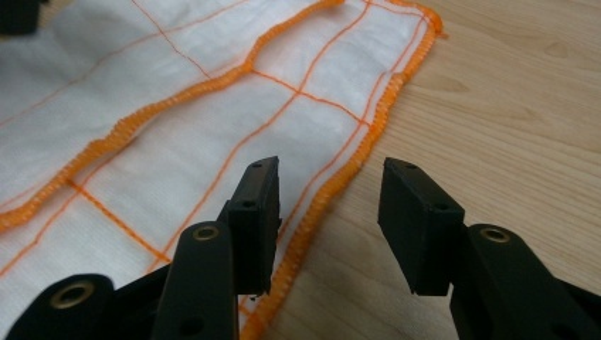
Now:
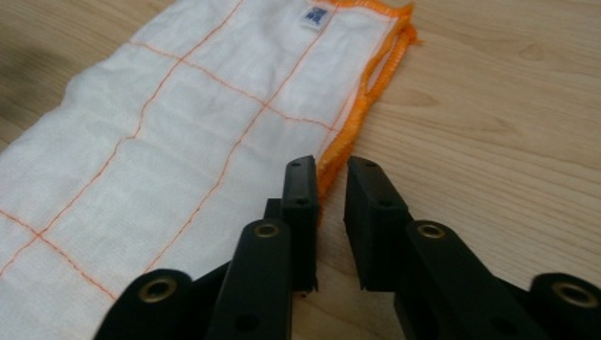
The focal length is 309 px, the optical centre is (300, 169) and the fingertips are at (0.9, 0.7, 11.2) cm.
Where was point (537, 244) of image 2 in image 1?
[564, 223]
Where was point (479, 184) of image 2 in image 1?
[509, 166]
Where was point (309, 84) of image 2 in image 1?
[339, 71]
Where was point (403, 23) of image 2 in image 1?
[432, 18]
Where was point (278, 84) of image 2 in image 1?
[307, 69]
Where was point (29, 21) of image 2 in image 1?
out of view
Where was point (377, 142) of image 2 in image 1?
[411, 121]
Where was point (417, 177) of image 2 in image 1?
[450, 156]
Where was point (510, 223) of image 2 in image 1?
[539, 203]
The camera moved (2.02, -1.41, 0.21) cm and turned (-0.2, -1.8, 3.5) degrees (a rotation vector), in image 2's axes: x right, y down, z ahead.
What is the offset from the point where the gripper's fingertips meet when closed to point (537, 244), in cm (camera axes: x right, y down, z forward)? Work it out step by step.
Match in image 1: (564, 223)
Lens distortion: small
Without the rotation = (564, 223) rotated by (0.2, 1.8, -3.5) degrees = (584, 206)
Shift in x = 584 − 537 = 47 px
Pixels from centre = 584 − 300 = 284 px
Depth = (focal length × move right − pixels from centre × move ahead) ÷ shift = (309 × 2.02 − 284 × 0.21) ÷ 47 = (624.18 − 59.64) ÷ 47 = 564.54 ÷ 47 = 12.0 cm
Right of the camera = (x − centre x) × depth ÷ focal length = (537 − 300) × 12.0 ÷ 309 = 9.2 cm
Down from the camera = (y − centre y) × depth ÷ focal length = (244 − 169) × 12.0 ÷ 309 = 2.9 cm
Offset = (right, down, depth) − fingertips = (9.2, 2.9, 12.0) − (0.9, 0.7, 11.2) = (8.3, 2.2, 0.8) cm
Would closing now pinch that exact spot? no
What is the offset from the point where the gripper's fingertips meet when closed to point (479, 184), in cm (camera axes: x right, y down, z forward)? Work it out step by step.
Match in image 1: (509, 166)
Lens distortion: small
Without the rotation = (509, 166) rotated by (0.2, 1.8, -3.5) degrees = (523, 152)
Shift in x = 523 − 479 = 44 px
Pixels from centre = 523 − 300 = 223 px
Depth = (focal length × move right − pixels from centre × move ahead) ÷ shift = (309 × 2.02 − 223 × 0.21) ÷ 44 = (624.18 − 46.83) ÷ 44 = 577.35 ÷ 44 = 13.1 cm
Right of the camera = (x − centre x) × depth ÷ focal length = (479 − 300) × 13.1 ÷ 309 = 7.6 cm
Down from the camera = (y − centre y) × depth ÷ focal length = (184 − 169) × 13.1 ÷ 309 = 0.6 cm
Offset = (right, down, depth) − fingertips = (7.6, 0.6, 13.1) − (0.9, 0.7, 11.2) = (6.7, -0.1, 1.9) cm
Would closing now pinch that exact spot? no
